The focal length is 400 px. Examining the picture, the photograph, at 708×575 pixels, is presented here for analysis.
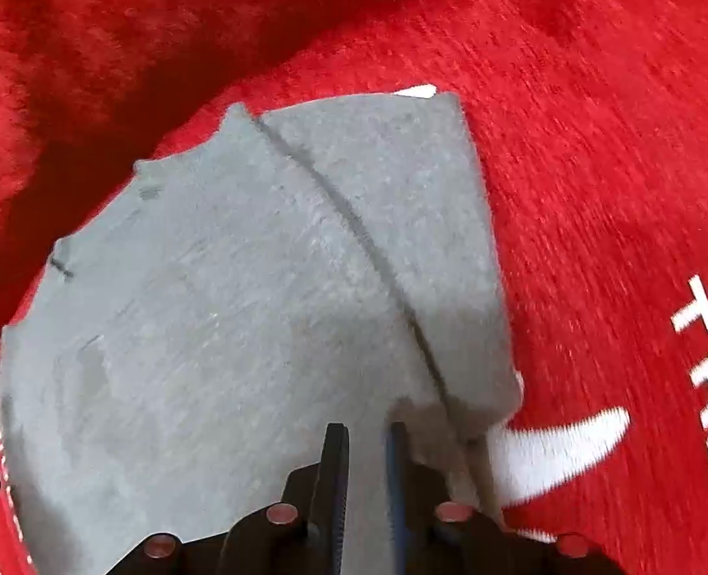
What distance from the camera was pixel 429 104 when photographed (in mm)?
193

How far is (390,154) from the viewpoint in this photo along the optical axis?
0.192 metres

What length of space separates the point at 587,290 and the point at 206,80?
0.247 metres

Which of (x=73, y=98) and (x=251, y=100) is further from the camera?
(x=251, y=100)

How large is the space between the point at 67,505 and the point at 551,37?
0.452 m

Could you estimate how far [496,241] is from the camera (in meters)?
0.176

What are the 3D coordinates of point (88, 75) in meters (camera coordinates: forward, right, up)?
(0.168, -0.150, 0.126)

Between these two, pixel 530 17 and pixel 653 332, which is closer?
pixel 653 332

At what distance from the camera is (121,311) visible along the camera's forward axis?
0.744 ft

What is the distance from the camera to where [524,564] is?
0.060 metres

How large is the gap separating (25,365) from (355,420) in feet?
1.008

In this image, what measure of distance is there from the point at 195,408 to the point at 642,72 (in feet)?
1.061

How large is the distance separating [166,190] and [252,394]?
0.153 meters

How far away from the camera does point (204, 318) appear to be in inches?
7.90

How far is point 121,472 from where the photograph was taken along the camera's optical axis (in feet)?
0.629

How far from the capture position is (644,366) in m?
0.145

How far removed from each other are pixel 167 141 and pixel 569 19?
28.6cm

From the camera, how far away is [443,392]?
0.521 feet

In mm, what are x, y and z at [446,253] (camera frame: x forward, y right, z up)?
(174, 40, 15)

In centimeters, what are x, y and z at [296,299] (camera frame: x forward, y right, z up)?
(18.5, -2.6, -0.5)
